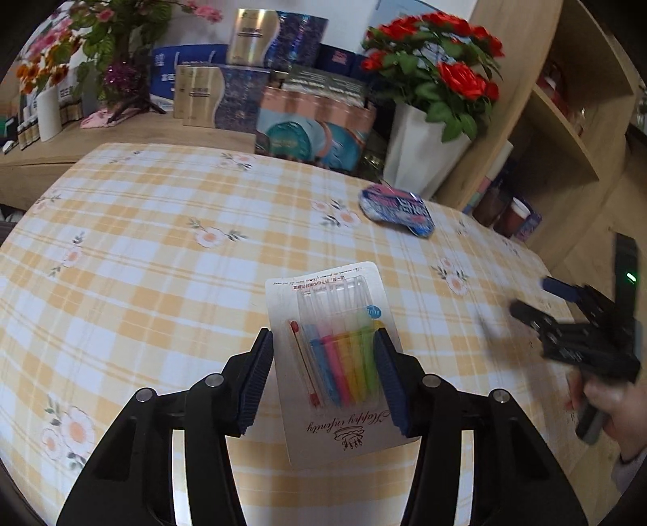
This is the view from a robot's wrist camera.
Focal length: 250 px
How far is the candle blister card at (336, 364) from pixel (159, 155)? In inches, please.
They're about 16.4 inches apart.
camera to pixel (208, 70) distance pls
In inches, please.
15.4 inches or so.
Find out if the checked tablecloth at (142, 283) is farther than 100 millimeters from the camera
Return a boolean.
True
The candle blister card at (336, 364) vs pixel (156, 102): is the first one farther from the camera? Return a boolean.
False
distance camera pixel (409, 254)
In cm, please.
It's 31.6 centimeters away.
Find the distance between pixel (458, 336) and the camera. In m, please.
The camera is 0.245 meters from pixel (458, 336).
